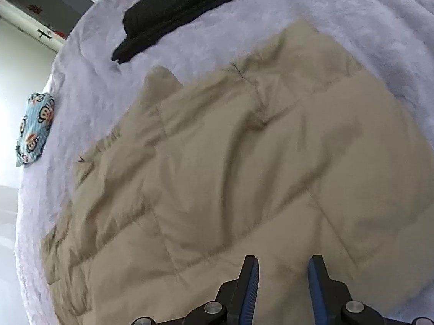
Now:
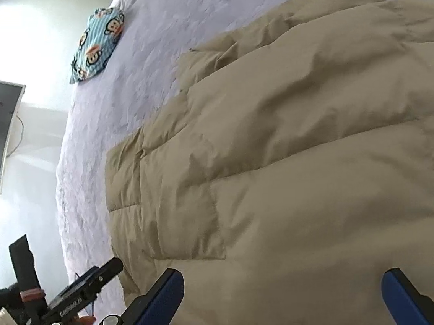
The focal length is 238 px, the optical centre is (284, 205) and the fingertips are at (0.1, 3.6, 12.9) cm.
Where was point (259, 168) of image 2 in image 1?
[95, 253]
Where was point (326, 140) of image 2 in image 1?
[113, 235]
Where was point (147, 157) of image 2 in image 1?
[60, 246]
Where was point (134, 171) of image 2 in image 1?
[55, 255]
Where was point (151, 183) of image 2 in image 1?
[63, 265]
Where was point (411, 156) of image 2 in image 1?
[147, 237]
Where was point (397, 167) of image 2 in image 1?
[141, 246]
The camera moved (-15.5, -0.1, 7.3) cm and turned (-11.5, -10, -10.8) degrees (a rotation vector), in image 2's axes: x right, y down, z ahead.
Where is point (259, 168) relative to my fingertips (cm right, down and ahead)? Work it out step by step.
Same point in image 1: (95, 253)
Lens distortion: too large to triangulate
Depth by eye ≈ 15.4 cm
Right of the camera = (x - centre x) * depth / focal length = (259 - 284) * 15.4 / 238 = -1.6 cm
Down from the camera = (y - centre y) * depth / focal length = (168 - 205) * 15.4 / 238 = -2.4 cm
Offset = (right, down, depth) - fingertips = (-1.6, -2.4, 15.4) - (0.1, 3.6, 12.9) = (-1.7, -6.0, 2.5) cm
Between the fingers? no
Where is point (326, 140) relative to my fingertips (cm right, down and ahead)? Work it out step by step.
Same point in image 1: (113, 235)
Lens distortion: too large to triangulate
Depth by eye ≈ 13.7 cm
Right of the camera ≈ 2.5 cm
Down from the camera ≈ -3.9 cm
Offset = (right, down, depth) - fingertips = (2.5, -3.9, 13.7) - (0.1, 3.6, 12.9) = (2.4, -7.5, 0.8) cm
Between the fingers? no
